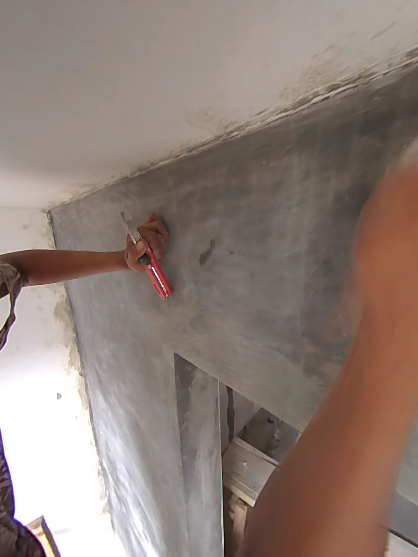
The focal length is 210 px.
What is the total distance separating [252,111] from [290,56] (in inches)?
2.85

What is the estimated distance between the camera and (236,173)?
28.1 cm

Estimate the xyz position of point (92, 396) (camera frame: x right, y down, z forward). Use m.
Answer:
(-0.621, 0.632, 1.146)

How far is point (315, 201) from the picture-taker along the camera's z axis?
221mm

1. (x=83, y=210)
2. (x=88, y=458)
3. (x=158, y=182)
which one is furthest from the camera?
(x=88, y=458)

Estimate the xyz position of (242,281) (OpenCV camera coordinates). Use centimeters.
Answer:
(4.8, 0.4, 30.7)

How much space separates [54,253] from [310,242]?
1.579 feet

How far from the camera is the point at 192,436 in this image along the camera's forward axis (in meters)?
0.558

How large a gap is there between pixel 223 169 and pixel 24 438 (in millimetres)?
1525

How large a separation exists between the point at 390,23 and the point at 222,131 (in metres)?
0.162

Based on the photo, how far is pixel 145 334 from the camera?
557 millimetres

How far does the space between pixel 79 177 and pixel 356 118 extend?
496 millimetres

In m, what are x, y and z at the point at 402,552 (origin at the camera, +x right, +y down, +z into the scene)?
(0.903, 1.279, 1.002)

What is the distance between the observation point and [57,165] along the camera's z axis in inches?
15.45

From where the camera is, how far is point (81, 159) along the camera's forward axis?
0.368 metres

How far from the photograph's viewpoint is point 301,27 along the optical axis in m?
0.124

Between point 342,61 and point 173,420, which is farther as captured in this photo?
point 173,420

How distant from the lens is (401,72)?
164 mm

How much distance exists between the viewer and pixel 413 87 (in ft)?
0.525

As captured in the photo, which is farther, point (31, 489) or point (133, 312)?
point (31, 489)

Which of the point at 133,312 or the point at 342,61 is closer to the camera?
the point at 342,61

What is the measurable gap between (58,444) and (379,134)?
1700 mm

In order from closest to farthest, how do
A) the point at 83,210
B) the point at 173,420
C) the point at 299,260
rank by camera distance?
1. the point at 299,260
2. the point at 173,420
3. the point at 83,210
